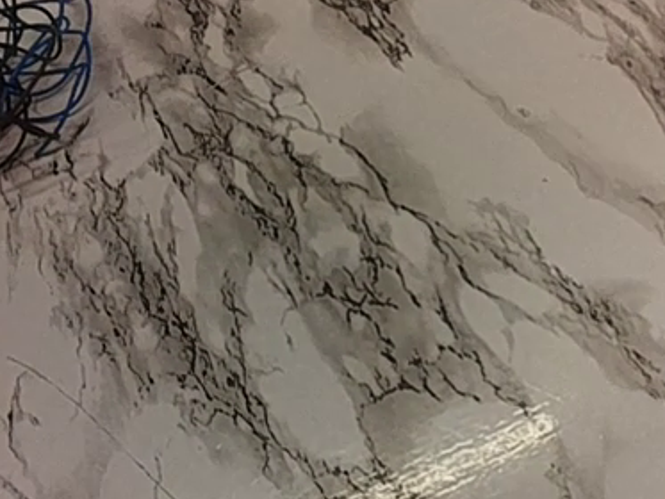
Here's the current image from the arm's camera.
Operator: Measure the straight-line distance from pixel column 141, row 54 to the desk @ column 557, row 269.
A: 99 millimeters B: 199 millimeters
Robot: B
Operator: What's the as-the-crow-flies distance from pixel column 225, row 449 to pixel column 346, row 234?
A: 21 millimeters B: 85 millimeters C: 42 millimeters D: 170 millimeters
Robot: B
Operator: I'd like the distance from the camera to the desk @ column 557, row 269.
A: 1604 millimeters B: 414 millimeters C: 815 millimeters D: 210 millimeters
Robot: D
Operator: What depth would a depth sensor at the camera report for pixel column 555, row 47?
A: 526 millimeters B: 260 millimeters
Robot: B
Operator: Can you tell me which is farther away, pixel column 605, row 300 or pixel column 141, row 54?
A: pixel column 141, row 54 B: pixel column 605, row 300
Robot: A
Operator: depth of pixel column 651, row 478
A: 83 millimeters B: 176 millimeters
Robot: B
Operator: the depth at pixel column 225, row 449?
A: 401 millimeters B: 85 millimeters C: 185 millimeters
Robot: C
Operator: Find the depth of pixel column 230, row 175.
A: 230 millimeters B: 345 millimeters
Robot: A
